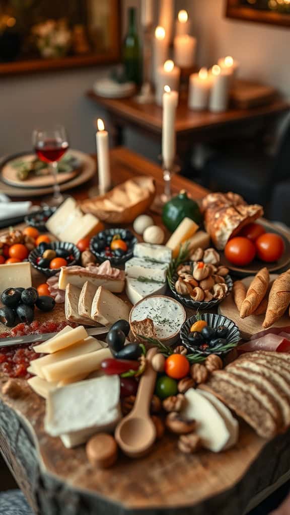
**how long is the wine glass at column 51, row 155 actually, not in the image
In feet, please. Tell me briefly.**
Around 0.6 feet long.

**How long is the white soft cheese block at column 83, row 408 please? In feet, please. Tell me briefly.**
My estimate is 0.4 feet.

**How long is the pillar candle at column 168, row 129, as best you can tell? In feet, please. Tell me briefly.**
Maybe 0.6 feet.

